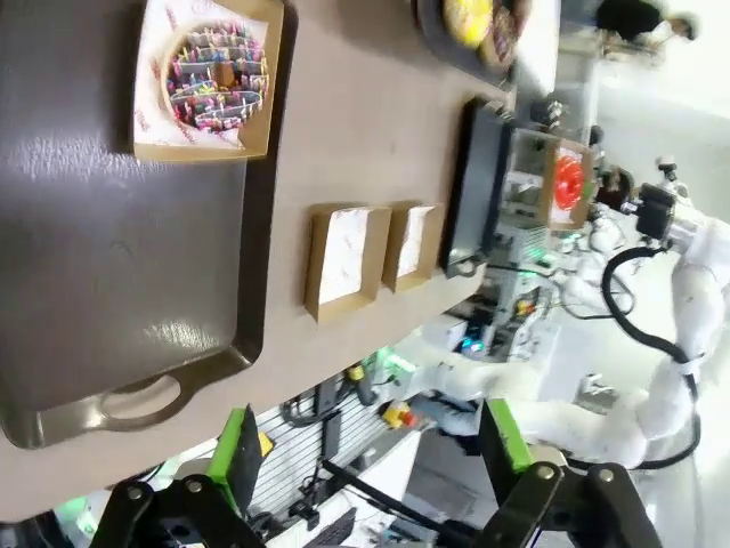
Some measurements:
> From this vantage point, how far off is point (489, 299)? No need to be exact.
100 in.
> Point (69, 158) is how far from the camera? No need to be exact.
9 in.
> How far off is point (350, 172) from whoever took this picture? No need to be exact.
21 in.
